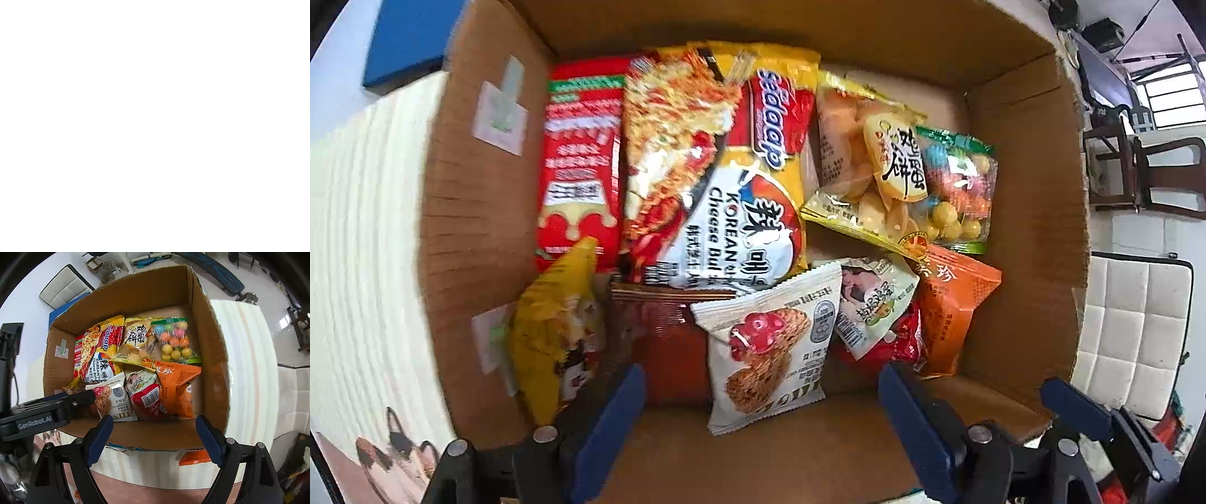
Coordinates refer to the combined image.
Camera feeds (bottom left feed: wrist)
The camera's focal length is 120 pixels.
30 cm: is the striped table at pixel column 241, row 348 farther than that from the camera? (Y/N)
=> N
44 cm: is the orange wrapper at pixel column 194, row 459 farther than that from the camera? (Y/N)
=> N
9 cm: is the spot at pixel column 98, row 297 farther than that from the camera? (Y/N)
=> Y
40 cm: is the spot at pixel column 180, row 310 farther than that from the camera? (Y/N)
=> N
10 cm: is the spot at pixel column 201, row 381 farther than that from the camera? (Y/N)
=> Y
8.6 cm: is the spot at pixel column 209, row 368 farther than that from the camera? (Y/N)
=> Y
